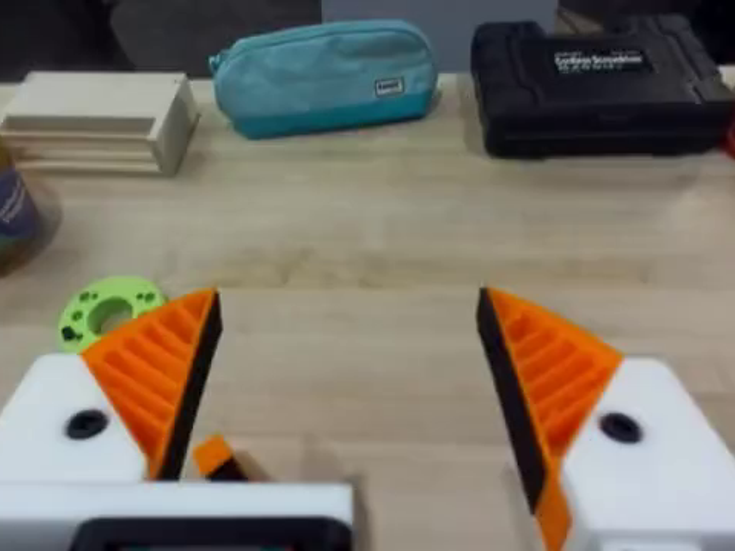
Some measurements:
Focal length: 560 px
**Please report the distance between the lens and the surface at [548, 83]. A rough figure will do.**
About 55 centimetres from the camera.

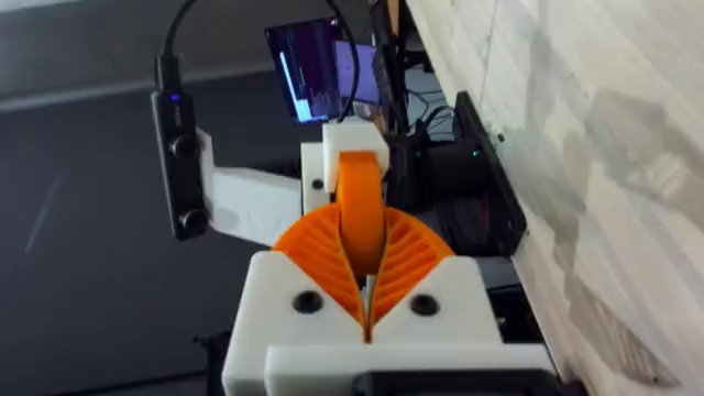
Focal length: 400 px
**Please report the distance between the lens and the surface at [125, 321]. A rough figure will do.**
About 203 centimetres from the camera.

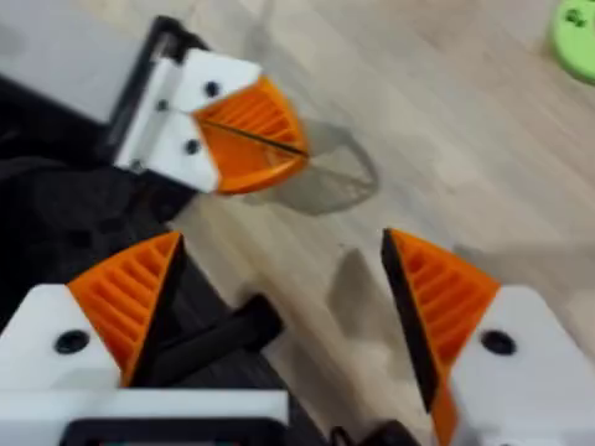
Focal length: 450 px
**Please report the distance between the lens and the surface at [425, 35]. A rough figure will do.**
About 41 centimetres from the camera.

